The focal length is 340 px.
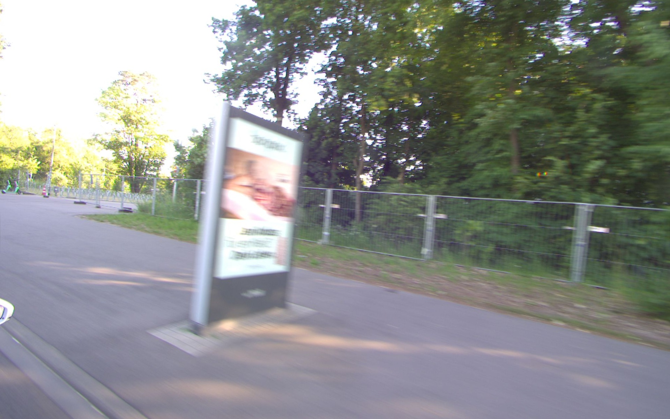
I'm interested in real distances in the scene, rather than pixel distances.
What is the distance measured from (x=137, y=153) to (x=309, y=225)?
5967 cm

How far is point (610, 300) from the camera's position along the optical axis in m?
6.54

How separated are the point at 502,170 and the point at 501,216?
1330 millimetres

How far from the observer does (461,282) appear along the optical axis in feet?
24.9

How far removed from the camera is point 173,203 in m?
19.2

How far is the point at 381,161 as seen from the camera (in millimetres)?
19837

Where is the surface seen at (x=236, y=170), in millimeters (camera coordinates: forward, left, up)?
(3830, 1114, 521)

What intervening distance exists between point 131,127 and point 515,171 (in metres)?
65.4

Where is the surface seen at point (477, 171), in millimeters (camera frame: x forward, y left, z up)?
(11629, -4762, 1526)

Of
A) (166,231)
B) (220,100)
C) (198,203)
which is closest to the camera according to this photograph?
(220,100)

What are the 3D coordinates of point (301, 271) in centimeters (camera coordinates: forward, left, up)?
(736, 75, -109)

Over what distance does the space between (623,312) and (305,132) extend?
6064 millimetres

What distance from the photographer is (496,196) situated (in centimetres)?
1090

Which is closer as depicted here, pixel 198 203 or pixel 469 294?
pixel 469 294

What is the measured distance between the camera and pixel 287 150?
4.51 metres

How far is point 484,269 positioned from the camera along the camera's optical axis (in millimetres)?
9007

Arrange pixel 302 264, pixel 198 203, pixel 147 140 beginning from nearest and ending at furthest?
pixel 302 264 → pixel 198 203 → pixel 147 140

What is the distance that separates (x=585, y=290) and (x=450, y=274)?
9.62 feet

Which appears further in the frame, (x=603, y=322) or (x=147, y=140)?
(x=147, y=140)

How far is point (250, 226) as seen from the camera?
4.09 meters

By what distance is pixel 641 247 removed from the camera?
8266mm

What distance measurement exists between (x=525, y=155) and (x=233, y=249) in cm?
982

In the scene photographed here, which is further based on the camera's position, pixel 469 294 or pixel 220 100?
pixel 469 294
